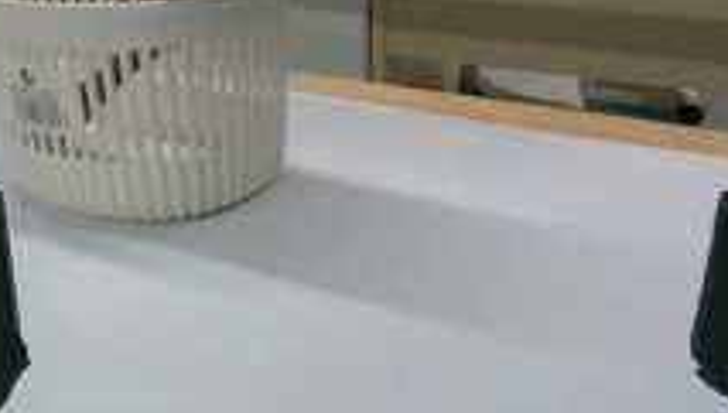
**Question:** i need the depth for pixel (x=169, y=285)
**Answer:** Approx. 0.283 m.

**Question:** What's the distance from my viewpoint to pixel (x=620, y=285)?
**Answer:** Approx. 0.286 m.

**Question:** which of pixel (x=90, y=110) and pixel (x=630, y=59) does the camera see from farther away
**Answer:** Pixel (x=630, y=59).

**Question:** So which is further, pixel (x=493, y=151) or pixel (x=616, y=274)?
**Answer:** Pixel (x=493, y=151).

**Question:** Find the distance between pixel (x=111, y=158) and the camera.
**Answer:** Approx. 0.303 m.

